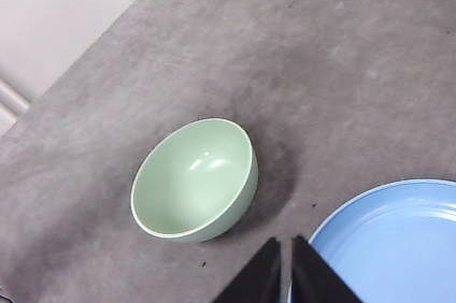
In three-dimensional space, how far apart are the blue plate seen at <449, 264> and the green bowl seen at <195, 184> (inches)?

about 11.3 inches

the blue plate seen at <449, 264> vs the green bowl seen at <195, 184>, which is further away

the green bowl

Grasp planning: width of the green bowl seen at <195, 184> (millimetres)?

about 135 millimetres

